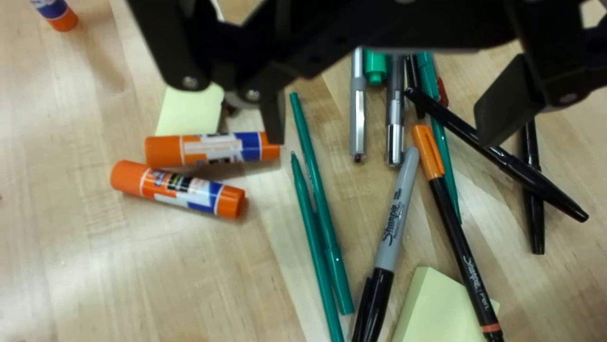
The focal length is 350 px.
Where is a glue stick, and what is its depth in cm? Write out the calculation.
Position in the image: (209, 148)
Endpoints: (211, 134), (212, 163)
Size in the image = √((212 − 211)² + (163 − 134)²) = 29 px
Actual size ≈ 1.7 cm
Distance = focal length × actual size ÷ size in the image = 350 × 1.7 ÷ 29 = 20.5 cm
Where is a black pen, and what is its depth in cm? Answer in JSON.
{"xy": [531, 179], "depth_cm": 21.1}
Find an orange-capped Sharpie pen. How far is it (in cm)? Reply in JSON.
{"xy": [456, 232], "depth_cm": 20.6}
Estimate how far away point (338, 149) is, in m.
0.23
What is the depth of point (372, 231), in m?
0.22
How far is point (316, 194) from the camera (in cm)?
21.3
